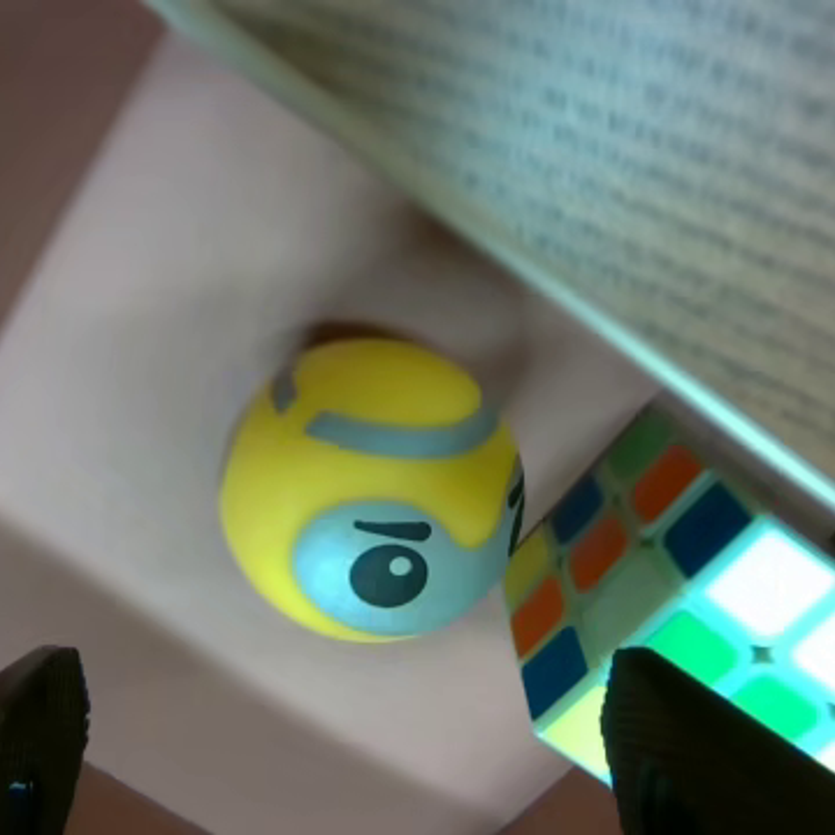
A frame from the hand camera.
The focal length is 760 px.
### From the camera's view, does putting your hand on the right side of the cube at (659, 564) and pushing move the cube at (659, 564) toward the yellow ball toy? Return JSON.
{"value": "yes"}

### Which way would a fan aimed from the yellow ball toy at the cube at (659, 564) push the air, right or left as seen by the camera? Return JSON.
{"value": "right"}

